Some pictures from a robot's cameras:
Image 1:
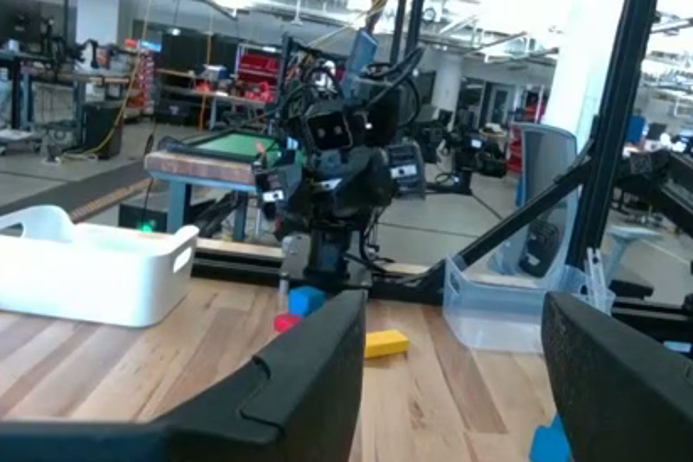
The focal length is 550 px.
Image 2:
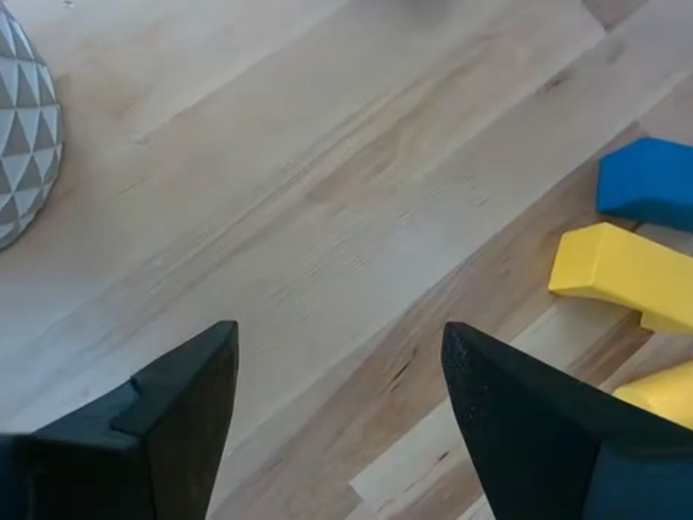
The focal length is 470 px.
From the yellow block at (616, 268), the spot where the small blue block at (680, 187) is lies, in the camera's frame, 0.03 m to the right, 0.04 m up and 0.01 m forward.
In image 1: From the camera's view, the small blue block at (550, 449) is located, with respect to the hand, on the right.
